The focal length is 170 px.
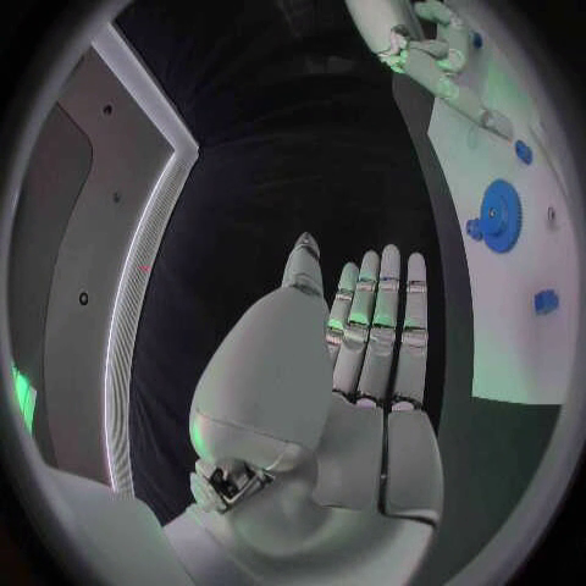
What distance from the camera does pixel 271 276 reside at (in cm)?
65.8

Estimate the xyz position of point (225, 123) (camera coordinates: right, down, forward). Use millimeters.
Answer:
(-582, -1102, 1014)

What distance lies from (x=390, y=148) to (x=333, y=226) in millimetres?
528

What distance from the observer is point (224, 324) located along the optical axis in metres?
0.668

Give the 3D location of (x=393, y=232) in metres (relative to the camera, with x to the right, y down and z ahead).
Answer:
(0.375, -0.186, 0.563)

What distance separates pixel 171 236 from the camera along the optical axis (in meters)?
0.975

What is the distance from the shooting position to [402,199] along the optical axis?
0.584 metres

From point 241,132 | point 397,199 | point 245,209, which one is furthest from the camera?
point 241,132

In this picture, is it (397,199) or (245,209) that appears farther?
(245,209)

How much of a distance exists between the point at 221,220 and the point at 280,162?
0.419m

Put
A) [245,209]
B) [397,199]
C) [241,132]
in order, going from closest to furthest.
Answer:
[397,199]
[245,209]
[241,132]

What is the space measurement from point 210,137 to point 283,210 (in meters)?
1.175

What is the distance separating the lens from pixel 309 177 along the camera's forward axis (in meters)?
0.745

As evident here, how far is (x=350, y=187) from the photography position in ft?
2.198

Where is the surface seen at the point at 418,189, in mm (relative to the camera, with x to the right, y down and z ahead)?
(540, -366, 568)

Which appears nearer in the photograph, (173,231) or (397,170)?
(397,170)

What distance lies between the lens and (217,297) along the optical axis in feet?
2.334

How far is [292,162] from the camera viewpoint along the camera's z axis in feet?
2.650

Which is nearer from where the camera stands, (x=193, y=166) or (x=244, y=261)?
(x=244, y=261)

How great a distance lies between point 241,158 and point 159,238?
32.00 inches

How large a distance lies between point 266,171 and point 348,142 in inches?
18.89

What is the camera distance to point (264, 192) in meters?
0.800

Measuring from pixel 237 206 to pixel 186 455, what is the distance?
3.518 feet
